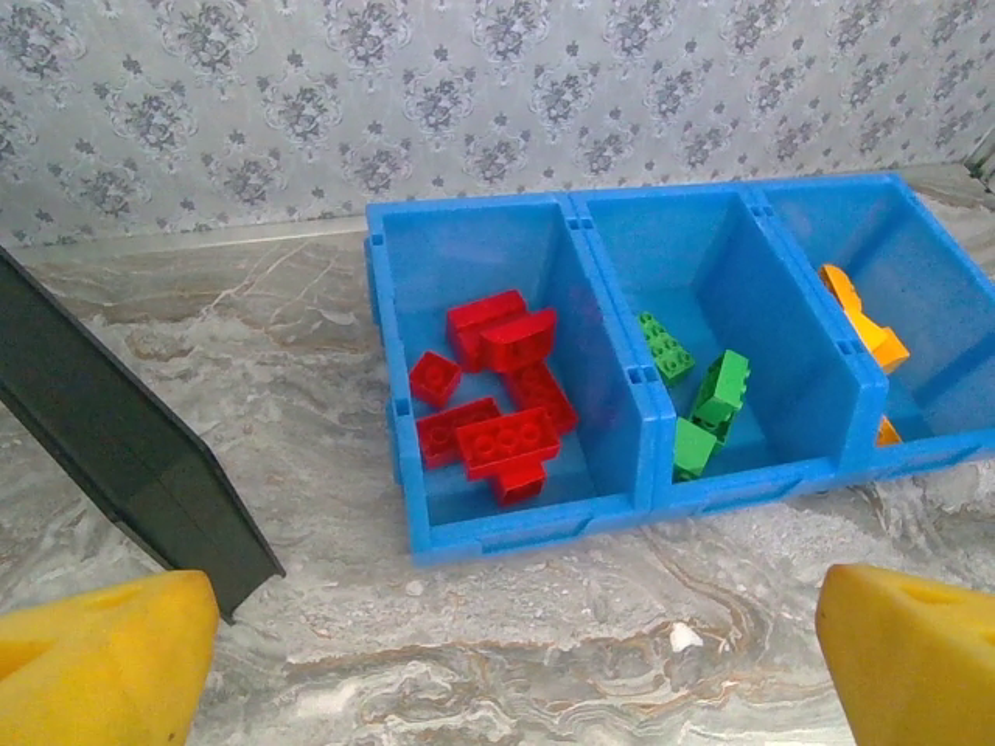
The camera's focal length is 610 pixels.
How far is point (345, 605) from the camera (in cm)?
38.8
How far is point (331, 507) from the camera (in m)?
0.423
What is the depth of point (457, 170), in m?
0.601
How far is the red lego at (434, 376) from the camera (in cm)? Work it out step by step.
Physical span ≈ 3.8 cm
Endpoints: (422, 400), (445, 358)
Span in pixels = √((445 − 422)² + (400 − 358)²) = 48 px
Depth = focal length × physical span / span in pixels = 610 × 3.8 / 48 = 48.3 cm
